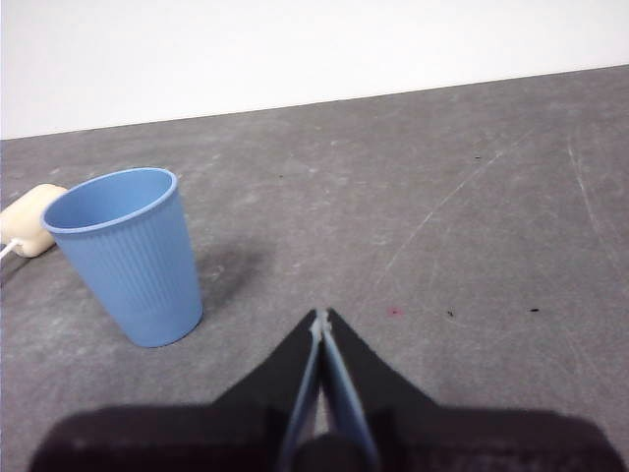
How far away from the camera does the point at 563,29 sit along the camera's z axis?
65.0cm

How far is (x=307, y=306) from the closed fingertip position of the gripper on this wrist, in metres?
0.19

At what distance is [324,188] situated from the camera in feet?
1.56

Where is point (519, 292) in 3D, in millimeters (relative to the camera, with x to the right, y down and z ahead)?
(133, 39, 300)

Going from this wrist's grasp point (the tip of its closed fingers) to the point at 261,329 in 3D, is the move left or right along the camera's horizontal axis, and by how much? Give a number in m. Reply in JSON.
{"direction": "left", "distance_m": 0.042}

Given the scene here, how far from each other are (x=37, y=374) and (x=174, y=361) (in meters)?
0.10

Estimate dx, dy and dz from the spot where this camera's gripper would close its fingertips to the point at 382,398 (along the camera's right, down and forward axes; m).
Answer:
(0.011, 0.004, -0.052)

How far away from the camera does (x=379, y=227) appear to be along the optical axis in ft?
1.29

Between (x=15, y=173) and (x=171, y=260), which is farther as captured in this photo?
(x=15, y=173)

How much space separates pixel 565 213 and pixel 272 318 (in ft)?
0.83

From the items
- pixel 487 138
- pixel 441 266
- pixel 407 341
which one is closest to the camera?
pixel 407 341

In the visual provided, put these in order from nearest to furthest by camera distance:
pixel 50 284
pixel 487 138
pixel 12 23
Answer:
pixel 50 284 < pixel 487 138 < pixel 12 23

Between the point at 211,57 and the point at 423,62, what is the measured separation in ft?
1.11

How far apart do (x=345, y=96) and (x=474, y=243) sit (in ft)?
1.51

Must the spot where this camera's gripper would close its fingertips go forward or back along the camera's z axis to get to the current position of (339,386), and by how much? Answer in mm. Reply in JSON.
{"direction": "back", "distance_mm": 39}

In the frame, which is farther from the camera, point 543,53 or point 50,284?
point 543,53

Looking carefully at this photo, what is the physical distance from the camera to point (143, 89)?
766mm

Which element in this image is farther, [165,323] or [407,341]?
[165,323]

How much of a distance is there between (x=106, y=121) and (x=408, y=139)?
1.848 ft

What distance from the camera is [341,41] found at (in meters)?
0.69

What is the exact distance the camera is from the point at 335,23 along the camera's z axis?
679 mm

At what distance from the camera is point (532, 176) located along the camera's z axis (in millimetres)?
426

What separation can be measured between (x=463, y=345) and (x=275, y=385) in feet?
0.69

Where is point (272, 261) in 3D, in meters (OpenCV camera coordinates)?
(-0.042, 0.023, 0.377)

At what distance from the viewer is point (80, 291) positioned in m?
0.38

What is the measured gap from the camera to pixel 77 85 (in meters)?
0.77

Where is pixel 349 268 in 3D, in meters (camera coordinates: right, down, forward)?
(0.021, 0.027, 0.351)
